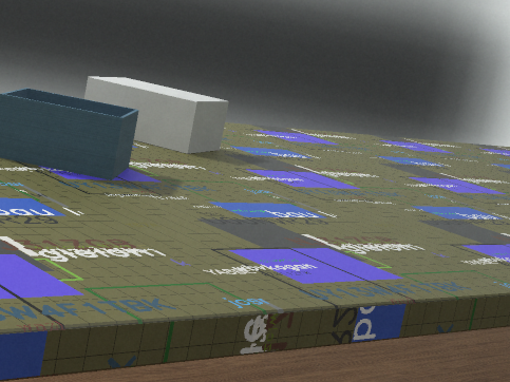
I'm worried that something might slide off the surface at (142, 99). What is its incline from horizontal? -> 90°.
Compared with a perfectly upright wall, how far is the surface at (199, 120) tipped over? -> 1°.
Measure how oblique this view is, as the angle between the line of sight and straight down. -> 81°.
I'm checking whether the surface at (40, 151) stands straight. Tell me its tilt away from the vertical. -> 0°.
